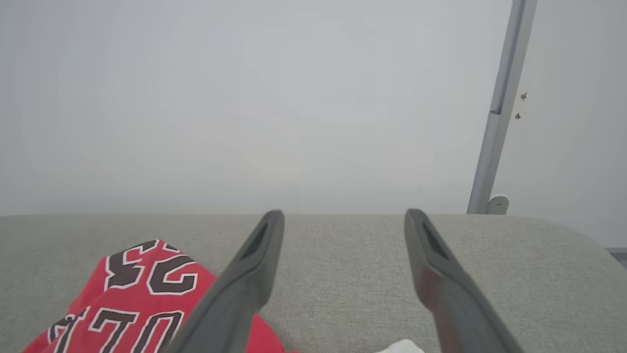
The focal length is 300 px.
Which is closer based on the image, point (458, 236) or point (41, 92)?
point (458, 236)

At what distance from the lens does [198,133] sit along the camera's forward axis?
22.90 inches

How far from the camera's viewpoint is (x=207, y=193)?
2.120ft

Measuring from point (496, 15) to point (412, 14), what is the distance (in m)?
0.14

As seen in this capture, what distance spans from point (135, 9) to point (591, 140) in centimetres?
90.2

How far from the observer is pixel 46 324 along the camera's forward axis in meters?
0.33

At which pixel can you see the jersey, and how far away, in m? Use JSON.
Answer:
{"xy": [121, 324], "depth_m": 0.269}

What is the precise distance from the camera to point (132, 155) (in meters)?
0.62

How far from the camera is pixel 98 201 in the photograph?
679 millimetres

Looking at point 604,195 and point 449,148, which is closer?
point 449,148

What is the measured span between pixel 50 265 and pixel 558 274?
64.7 cm

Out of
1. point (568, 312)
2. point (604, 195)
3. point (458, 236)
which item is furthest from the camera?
point (604, 195)

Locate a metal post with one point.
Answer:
[503, 83]

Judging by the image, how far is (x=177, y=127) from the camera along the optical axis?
1.899 ft

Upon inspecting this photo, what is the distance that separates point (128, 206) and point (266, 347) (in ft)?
1.83

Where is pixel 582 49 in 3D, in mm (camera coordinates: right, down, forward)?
(498, -235, 498)

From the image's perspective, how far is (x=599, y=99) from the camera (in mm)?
538

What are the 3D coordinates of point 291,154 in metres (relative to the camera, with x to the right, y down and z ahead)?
(-0.042, -0.043, 0.586)

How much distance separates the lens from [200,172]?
62.2 centimetres
